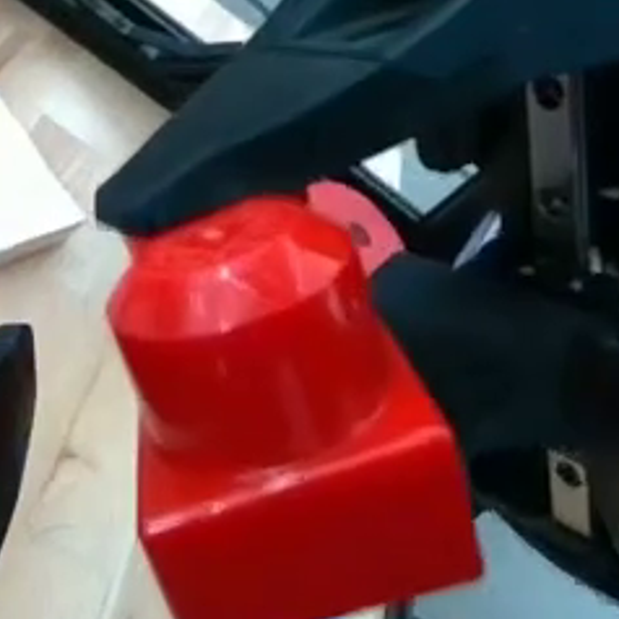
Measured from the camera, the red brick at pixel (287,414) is 77 millimetres away.
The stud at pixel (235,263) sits 79 millimetres from the camera.
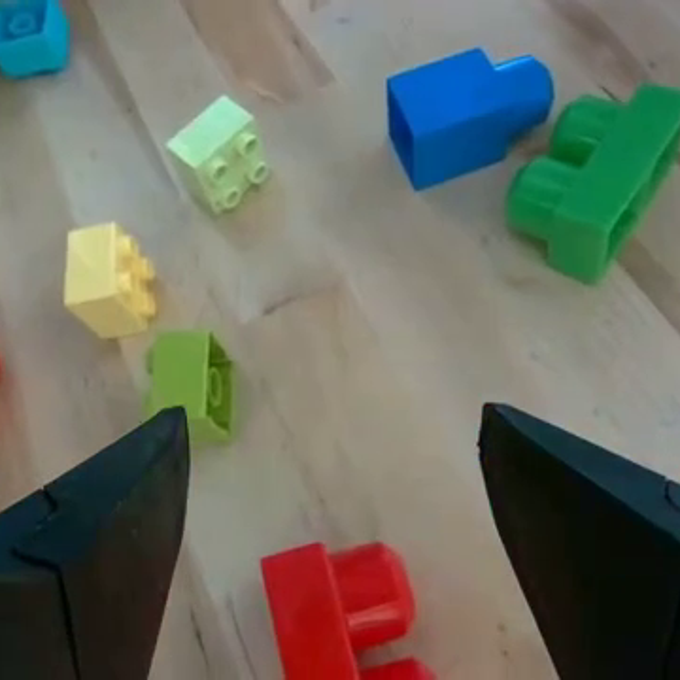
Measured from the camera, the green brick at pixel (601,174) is 198 millimetres away.
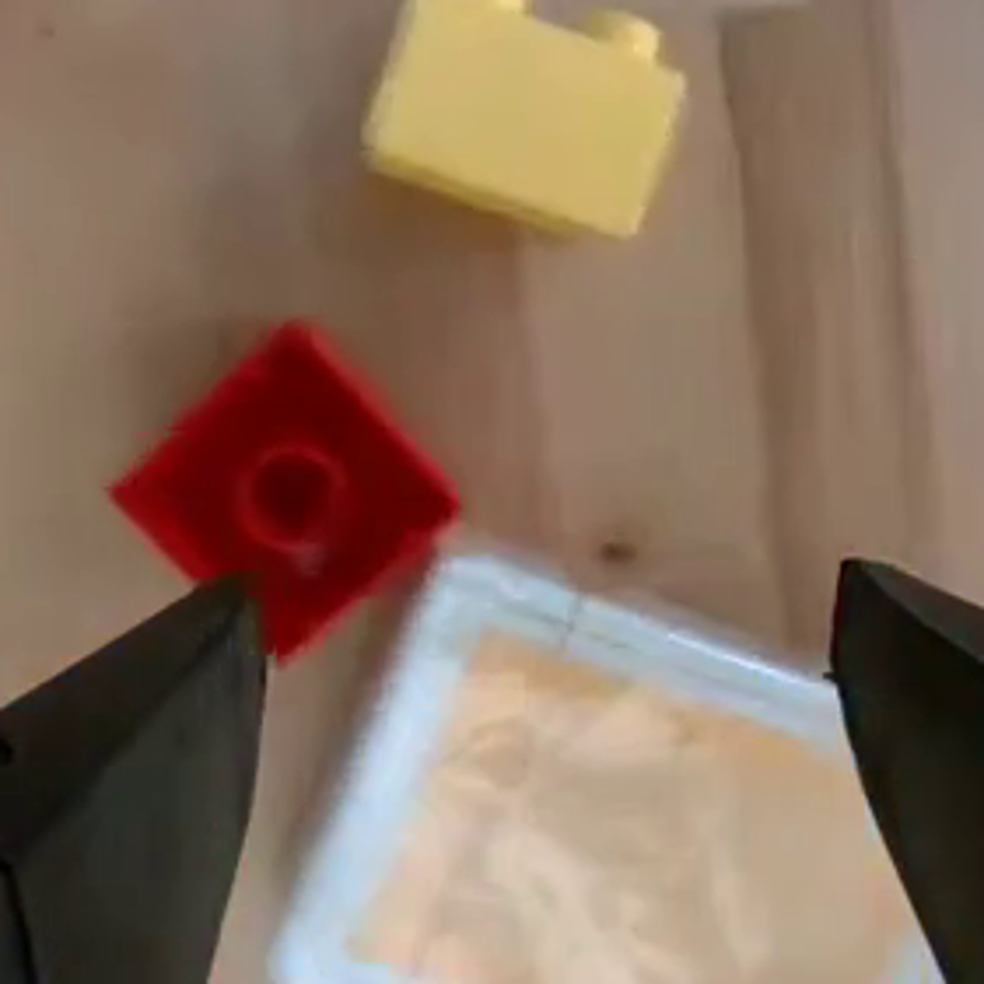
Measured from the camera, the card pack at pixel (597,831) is 155 millimetres away.
